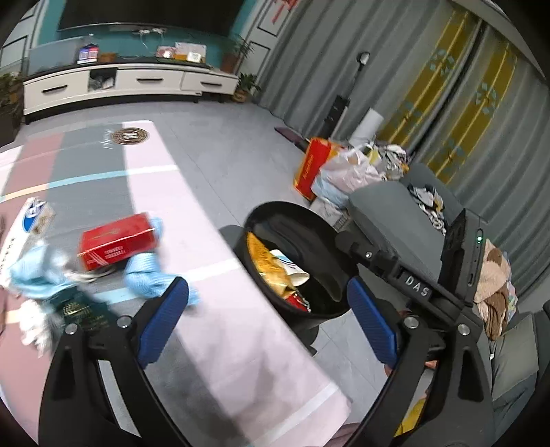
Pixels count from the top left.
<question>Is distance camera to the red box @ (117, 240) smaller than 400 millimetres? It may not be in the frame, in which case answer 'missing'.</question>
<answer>Yep</answer>
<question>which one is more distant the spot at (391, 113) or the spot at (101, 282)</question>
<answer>That would be the spot at (391, 113).</answer>
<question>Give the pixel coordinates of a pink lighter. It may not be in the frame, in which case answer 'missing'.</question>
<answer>missing</answer>
